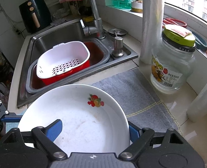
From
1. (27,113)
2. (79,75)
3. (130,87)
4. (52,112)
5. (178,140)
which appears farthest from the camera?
(79,75)

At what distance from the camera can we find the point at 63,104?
6.10 inches

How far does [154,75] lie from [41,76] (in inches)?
13.77

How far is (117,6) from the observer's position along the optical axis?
47.9 centimetres

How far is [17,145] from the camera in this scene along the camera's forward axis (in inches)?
1.89

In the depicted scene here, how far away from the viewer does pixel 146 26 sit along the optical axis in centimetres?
25.5

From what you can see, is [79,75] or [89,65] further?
[89,65]

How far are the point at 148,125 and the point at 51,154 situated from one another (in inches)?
8.15

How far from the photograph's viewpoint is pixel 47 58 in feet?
1.442

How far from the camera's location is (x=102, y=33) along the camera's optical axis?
471 mm

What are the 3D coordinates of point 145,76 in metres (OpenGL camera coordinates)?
(0.118, 0.024, -0.299)

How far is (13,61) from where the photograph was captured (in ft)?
4.597

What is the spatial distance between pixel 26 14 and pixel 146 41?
888 mm

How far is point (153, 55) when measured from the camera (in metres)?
0.235

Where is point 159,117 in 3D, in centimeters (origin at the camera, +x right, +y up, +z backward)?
(12.4, -6.8, -21.8)

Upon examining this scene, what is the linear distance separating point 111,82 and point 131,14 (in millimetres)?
313

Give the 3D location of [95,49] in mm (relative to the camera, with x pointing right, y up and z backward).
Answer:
(-30, 134, -432)

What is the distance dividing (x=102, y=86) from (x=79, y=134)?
16.6 cm

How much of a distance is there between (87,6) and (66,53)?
1.420 ft

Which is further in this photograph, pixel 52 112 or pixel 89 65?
pixel 89 65

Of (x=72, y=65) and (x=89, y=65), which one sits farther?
(x=72, y=65)

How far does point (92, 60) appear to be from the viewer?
39.4cm

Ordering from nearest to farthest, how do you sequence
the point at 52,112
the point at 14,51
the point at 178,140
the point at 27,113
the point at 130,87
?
the point at 178,140 < the point at 27,113 < the point at 52,112 < the point at 130,87 < the point at 14,51
